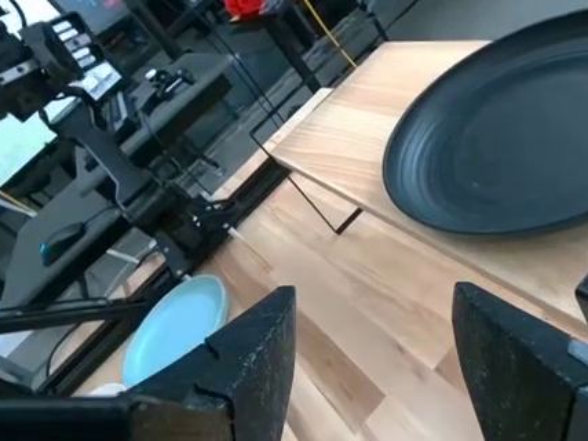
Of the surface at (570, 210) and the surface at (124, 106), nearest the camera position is the surface at (570, 210).
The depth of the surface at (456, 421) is 339 millimetres.
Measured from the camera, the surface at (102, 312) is 742 millimetres away.
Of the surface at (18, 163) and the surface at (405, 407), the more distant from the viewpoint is the surface at (18, 163).
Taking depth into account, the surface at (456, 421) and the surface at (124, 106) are 1123 millimetres apart.
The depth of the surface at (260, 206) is 787 millimetres.
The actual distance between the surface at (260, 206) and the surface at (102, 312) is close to 308 millimetres.
